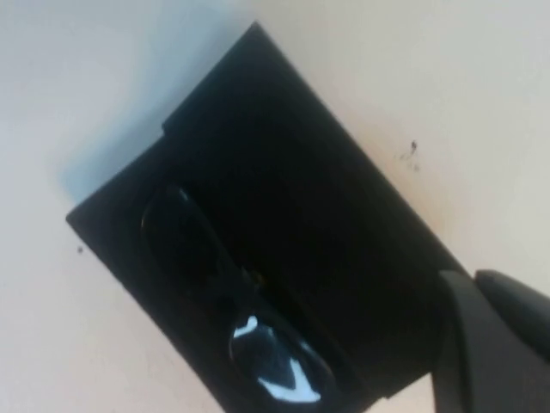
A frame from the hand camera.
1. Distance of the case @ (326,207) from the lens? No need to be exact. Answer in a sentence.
From where the picture was taken, the case @ (326,207) is about 24 cm away.
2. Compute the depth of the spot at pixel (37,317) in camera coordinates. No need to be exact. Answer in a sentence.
As far as I can tell, the spot at pixel (37,317) is 28 cm from the camera.
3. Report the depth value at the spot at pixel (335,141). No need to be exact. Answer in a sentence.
The camera sees the spot at pixel (335,141) at a depth of 23 cm.
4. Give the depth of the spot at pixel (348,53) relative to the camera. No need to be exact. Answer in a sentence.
Relative to the camera, the spot at pixel (348,53) sits at a depth of 30 cm.
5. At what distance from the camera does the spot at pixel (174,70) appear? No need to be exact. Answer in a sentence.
The photo places the spot at pixel (174,70) at a depth of 29 cm.
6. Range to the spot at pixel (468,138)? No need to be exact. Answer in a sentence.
The distance between the lens and the spot at pixel (468,138) is 29 cm.
